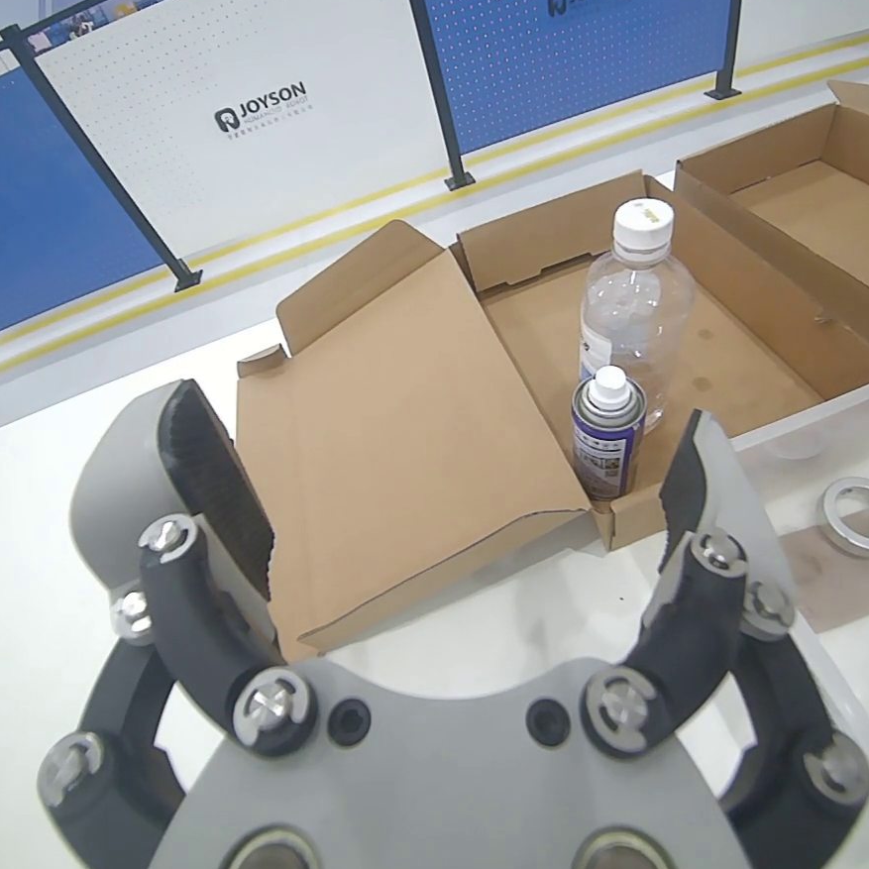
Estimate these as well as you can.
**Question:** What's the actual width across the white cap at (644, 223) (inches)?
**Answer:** 1.2

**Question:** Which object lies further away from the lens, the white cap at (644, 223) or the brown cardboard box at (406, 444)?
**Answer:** brown cardboard box

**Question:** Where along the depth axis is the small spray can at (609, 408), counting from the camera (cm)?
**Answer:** 27.5

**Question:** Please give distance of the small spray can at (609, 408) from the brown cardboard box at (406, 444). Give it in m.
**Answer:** 0.161

